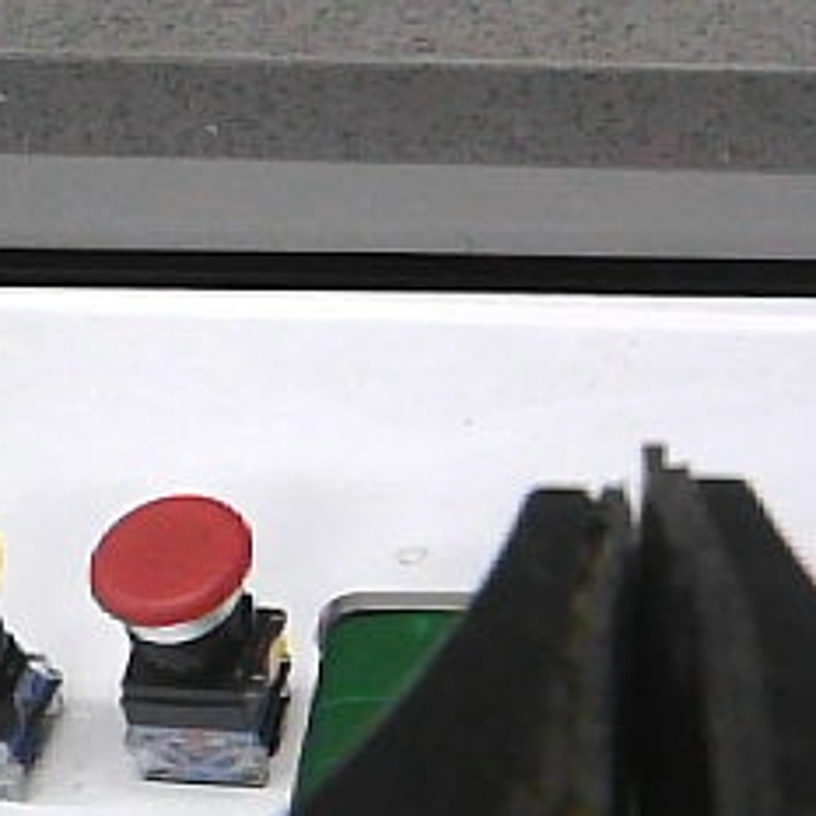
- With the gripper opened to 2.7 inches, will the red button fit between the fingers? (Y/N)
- Y
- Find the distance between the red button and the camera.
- 16.4 inches
